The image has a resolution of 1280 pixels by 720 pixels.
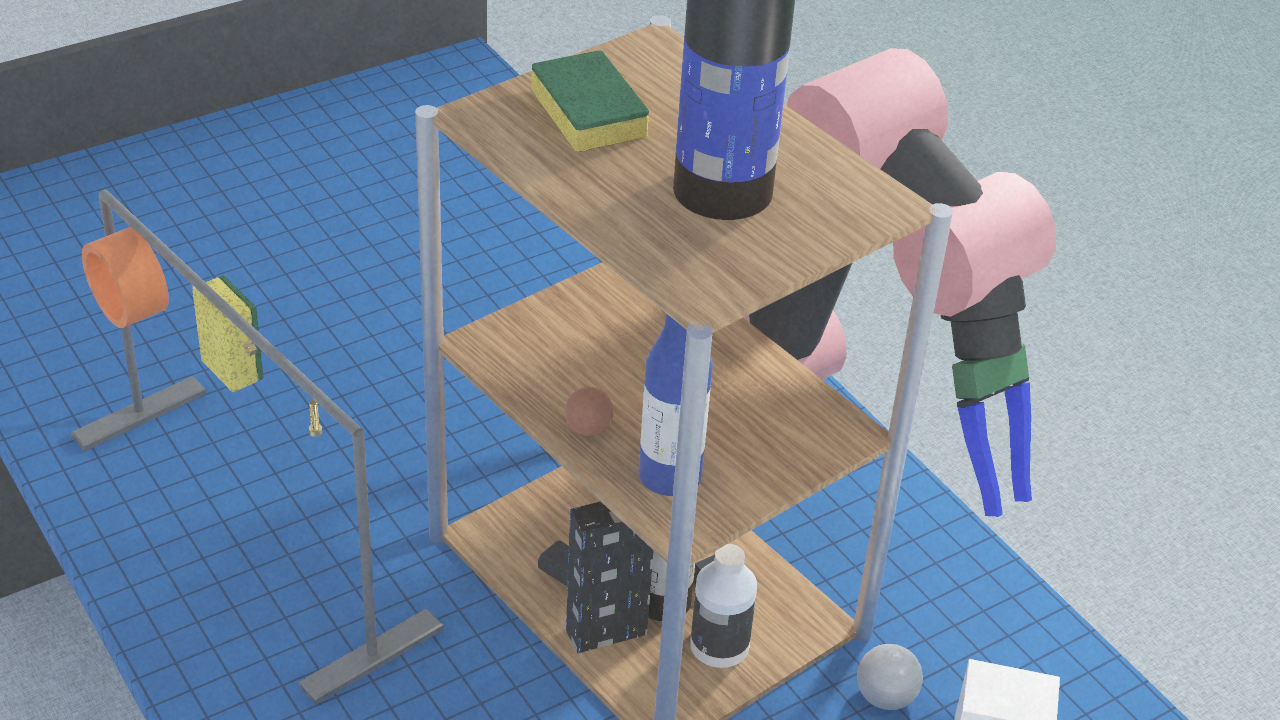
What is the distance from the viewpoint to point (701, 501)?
1.795 metres

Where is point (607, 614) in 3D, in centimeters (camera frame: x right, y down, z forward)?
(-3.3, 26.1, 198.3)

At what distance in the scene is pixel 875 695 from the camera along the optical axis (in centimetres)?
194.8

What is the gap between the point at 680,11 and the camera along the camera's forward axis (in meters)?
4.509

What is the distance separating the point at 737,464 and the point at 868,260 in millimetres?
2044

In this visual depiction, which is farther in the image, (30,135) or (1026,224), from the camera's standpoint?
(30,135)

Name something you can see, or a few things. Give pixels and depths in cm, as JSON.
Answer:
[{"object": "box", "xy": [606, 579], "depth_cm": 194.7}]

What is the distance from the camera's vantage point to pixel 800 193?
1.701 metres

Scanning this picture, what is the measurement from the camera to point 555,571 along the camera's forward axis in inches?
81.46

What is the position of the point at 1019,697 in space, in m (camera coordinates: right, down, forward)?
(0.370, 0.329, 1.885)

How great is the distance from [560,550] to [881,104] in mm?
600

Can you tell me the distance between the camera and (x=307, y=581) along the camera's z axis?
2.076 meters

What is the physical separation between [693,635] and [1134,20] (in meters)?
3.014

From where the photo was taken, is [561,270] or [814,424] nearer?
[814,424]

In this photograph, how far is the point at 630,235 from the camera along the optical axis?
5.391 feet

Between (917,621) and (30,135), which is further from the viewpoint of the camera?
(30,135)

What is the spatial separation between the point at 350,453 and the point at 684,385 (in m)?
0.749

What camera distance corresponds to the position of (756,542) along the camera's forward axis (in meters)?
2.140
